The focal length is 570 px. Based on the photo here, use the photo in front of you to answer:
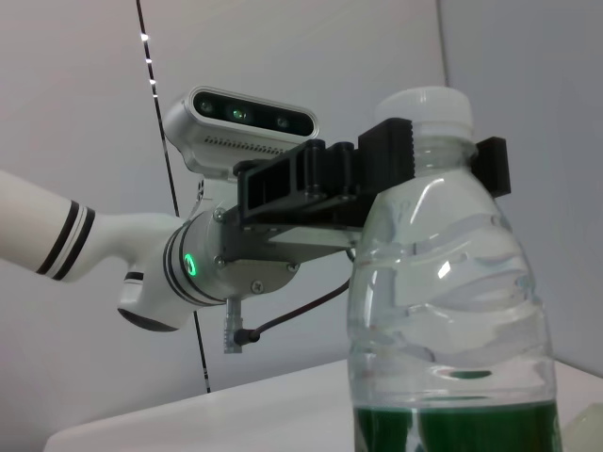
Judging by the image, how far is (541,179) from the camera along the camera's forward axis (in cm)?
67.0

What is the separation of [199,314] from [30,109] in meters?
0.33

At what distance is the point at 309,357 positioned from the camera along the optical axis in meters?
0.81

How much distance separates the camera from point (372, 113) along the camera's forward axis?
0.81 meters

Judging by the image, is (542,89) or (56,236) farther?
(542,89)

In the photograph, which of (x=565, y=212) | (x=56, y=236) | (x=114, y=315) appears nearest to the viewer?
(x=56, y=236)

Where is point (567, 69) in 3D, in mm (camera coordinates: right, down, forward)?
(269, -164, 598)

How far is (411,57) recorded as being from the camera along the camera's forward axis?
0.81 meters

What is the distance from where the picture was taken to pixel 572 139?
0.61 meters

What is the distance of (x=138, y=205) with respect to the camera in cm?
73.8

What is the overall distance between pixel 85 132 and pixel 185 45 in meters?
0.17

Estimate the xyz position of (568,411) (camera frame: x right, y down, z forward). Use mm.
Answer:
(253, 179, 561)

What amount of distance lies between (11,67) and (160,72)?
17.2 centimetres

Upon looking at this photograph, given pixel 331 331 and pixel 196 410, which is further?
pixel 331 331

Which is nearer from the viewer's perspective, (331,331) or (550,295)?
(550,295)

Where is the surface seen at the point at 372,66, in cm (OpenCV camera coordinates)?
(9.0, -22.5, 80.1)

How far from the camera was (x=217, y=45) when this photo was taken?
0.75 meters

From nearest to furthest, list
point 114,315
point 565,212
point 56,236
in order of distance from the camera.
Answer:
point 56,236, point 565,212, point 114,315

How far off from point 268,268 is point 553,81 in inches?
18.58

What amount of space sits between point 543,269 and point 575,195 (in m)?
0.12

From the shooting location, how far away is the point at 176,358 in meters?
0.76

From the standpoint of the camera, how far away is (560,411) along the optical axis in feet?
1.84

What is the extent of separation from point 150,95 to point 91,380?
0.37m
